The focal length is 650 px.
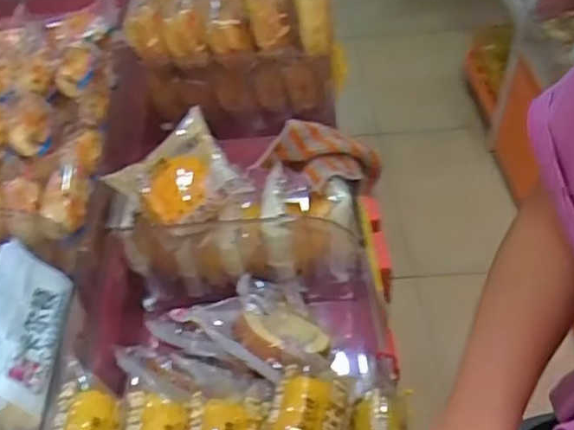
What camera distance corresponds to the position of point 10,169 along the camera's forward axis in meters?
0.682

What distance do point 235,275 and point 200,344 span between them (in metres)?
0.151

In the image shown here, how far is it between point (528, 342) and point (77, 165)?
1.575 feet

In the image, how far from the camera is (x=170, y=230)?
2.343 ft

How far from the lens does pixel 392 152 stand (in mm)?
1956

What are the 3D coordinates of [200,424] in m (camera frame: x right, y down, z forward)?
(-0.069, 0.168, 0.511)

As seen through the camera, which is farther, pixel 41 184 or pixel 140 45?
pixel 140 45

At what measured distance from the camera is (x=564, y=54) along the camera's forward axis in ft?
5.776

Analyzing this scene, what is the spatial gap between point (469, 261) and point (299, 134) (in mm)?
1124

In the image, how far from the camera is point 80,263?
66.4 cm

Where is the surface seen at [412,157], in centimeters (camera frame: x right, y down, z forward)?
(37.5, -17.0, 197.2)

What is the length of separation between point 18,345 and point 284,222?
12.18 inches

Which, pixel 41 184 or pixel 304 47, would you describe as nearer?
pixel 41 184

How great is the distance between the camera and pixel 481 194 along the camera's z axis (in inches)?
77.95

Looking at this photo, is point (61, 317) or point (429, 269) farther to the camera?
point (429, 269)

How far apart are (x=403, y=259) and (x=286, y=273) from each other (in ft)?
3.381

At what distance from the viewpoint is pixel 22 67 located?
0.727m

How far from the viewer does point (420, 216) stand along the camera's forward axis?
1.884 m

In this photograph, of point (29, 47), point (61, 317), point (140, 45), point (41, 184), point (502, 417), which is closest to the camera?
point (502, 417)

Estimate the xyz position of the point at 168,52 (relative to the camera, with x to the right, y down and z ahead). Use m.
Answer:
(-0.171, -0.234, 0.934)

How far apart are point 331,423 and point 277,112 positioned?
2.053 ft

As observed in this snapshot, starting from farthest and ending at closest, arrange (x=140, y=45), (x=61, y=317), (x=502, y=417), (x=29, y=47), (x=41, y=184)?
(x=140, y=45)
(x=29, y=47)
(x=41, y=184)
(x=61, y=317)
(x=502, y=417)

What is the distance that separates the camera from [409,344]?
167.9 cm
